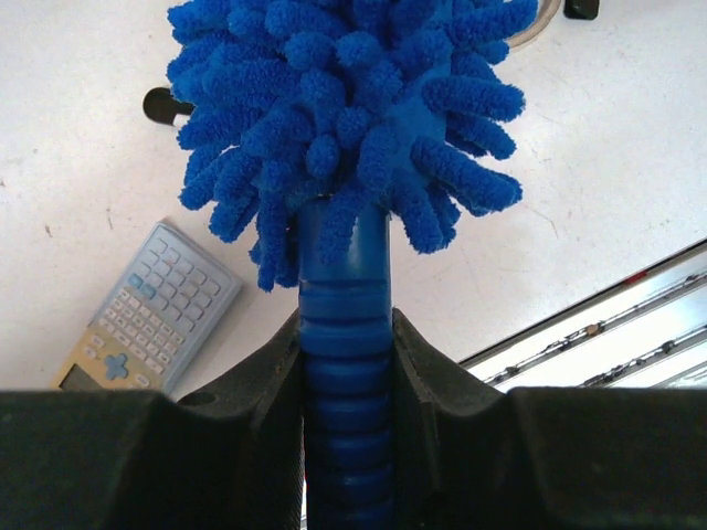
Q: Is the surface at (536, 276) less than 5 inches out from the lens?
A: No.
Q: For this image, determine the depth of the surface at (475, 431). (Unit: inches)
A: Its depth is about 1.8 inches.
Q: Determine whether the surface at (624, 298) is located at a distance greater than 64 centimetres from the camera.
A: No.
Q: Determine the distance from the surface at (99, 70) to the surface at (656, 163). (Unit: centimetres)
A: The distance is about 42.8 centimetres.
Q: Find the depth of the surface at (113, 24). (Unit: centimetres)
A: Close to 36.0 centimetres.
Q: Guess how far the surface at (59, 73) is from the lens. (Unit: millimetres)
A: Somewhere near 364 millimetres.
